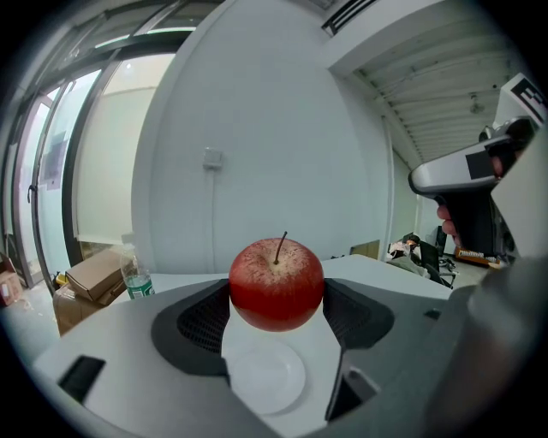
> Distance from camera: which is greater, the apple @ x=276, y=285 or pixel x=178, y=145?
The farther one is pixel x=178, y=145.
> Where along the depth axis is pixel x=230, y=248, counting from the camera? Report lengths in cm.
60.2 cm.
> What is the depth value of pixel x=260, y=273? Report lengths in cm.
Looks like 7.4 cm.
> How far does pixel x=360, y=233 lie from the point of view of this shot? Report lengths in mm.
The depth is 1067 mm.
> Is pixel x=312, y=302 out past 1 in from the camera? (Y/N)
Y.
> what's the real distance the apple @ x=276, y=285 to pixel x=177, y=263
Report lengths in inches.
Close to 25.7 in.
